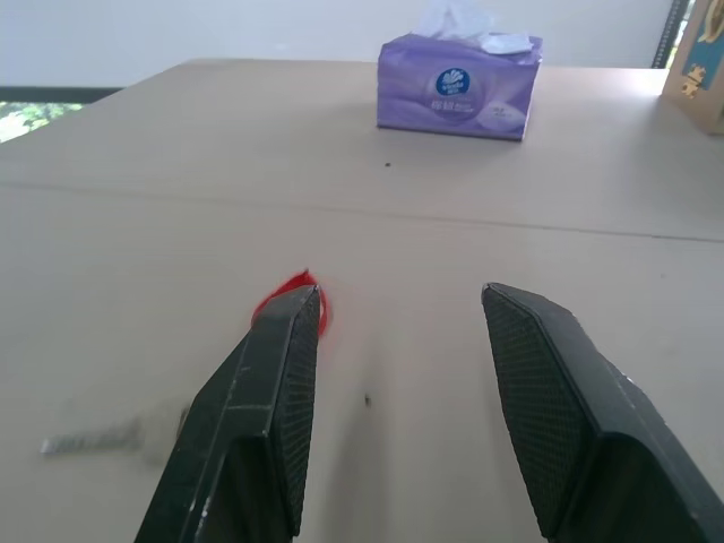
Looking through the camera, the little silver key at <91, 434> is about 140 mm away.
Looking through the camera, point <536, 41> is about 351 mm away.
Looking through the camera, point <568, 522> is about 65 mm away.
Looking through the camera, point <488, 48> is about 342 mm away.
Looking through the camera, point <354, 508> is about 118 mm away.
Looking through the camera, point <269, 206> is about 264 mm away.
